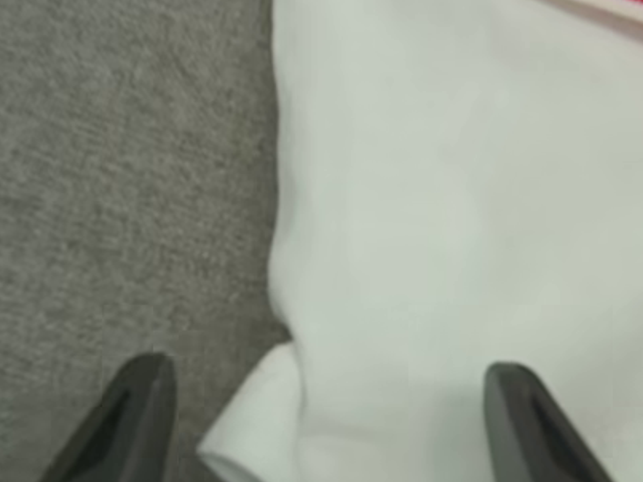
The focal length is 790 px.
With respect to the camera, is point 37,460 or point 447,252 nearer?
point 37,460

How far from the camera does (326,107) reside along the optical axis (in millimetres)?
120

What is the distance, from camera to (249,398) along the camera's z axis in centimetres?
10.2

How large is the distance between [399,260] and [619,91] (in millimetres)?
51

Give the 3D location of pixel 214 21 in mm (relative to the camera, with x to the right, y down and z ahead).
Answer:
(-16, -32, 123)

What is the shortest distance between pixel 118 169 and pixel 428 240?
4.7 centimetres

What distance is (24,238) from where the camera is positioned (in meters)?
0.10

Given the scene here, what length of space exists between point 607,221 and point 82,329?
8.5 cm

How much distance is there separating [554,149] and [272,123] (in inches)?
1.88

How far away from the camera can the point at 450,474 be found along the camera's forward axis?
0.366 feet

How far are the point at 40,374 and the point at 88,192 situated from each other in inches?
1.00

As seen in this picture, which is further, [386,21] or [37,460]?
[386,21]

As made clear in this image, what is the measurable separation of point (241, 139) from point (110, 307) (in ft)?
0.10

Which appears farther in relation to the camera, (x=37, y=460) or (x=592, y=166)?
(x=592, y=166)

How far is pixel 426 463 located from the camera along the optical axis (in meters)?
0.11

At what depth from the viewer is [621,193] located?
134 millimetres

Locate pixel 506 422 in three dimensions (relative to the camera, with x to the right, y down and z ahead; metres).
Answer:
(0.023, 0.022, 0.095)

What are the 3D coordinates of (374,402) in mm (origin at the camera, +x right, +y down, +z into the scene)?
(8, 24, 112)

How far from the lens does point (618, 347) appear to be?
0.412 feet

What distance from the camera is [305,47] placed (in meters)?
0.12

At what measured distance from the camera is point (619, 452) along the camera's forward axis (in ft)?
0.40
